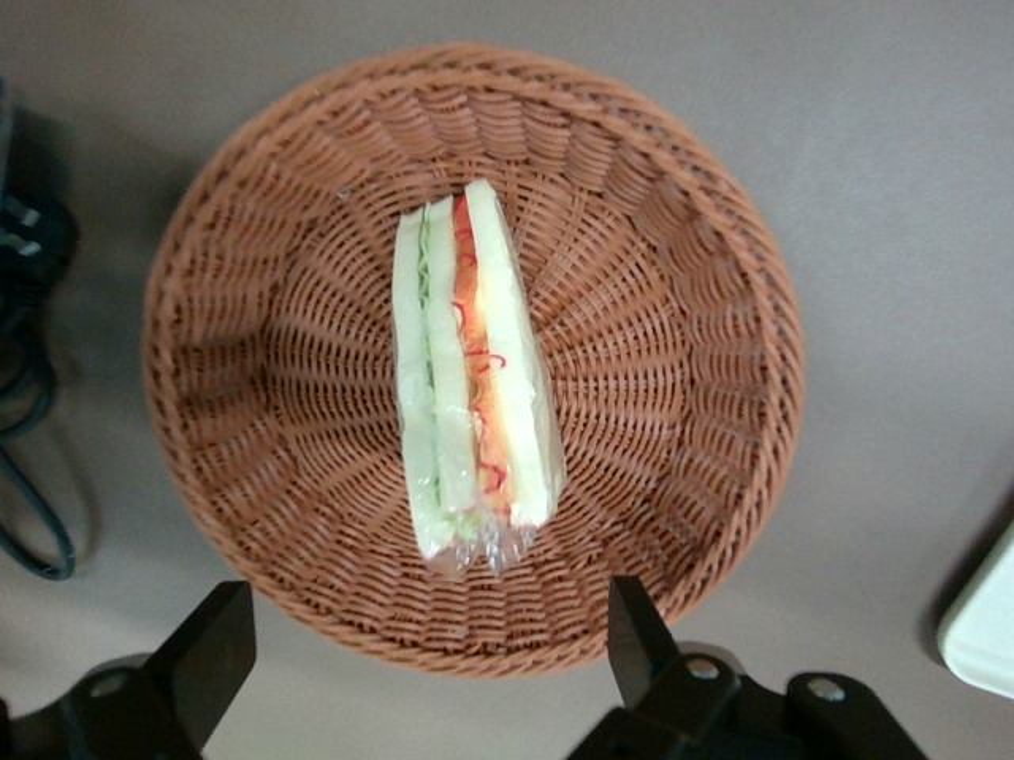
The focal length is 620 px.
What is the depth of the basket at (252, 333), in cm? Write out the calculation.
Real size ≈ 28.7 cm
Edges: (184, 497), (761, 224)
Apparent size = √((761 − 184)² + (497 − 224)²) = 638 px
Distance = focal length × real size ÷ apparent size = 620 × 28.7 ÷ 638 = 27.9 cm
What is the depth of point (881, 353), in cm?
30.9
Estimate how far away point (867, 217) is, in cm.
28.9
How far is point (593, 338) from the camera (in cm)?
29.2
